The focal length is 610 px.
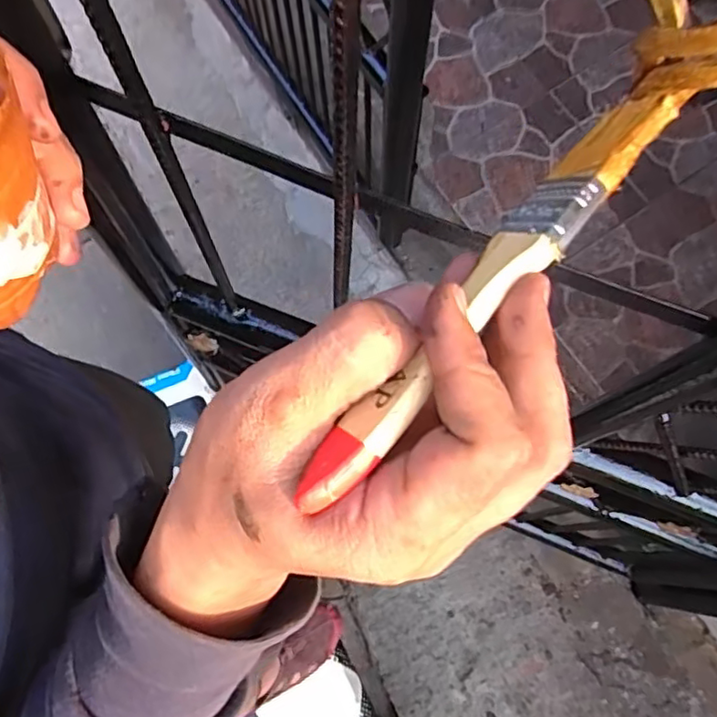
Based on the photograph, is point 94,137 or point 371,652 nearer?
point 94,137

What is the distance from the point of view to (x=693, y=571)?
989 mm

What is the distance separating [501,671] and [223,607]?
1.320 meters

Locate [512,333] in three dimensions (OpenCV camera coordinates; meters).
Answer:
(0.042, -0.007, 0.168)

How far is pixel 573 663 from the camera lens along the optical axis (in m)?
1.306

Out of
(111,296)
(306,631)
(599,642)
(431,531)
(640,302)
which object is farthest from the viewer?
(111,296)

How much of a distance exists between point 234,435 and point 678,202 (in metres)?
1.714

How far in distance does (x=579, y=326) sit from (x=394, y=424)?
1420 millimetres

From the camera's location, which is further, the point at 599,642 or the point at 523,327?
the point at 599,642

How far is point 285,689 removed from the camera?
1.024 m

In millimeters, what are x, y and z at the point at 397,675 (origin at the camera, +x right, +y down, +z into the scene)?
(86, 700, 1350)

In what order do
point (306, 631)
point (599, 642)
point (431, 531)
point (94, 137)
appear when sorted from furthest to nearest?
point (599, 642) → point (306, 631) → point (94, 137) → point (431, 531)

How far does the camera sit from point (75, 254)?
228 millimetres

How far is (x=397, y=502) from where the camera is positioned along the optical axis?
14.8 cm

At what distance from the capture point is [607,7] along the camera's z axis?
5.994ft

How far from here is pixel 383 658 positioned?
1365 millimetres

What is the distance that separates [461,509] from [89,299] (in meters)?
1.735

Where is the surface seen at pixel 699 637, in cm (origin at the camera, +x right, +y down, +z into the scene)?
(75.2, 61.5, 135.0)

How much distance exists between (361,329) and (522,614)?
1.344 metres

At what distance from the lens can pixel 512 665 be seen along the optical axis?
1.322 meters

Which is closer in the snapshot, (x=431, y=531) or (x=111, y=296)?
(x=431, y=531)

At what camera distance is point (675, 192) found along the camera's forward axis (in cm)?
158.9

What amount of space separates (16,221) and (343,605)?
1.439m
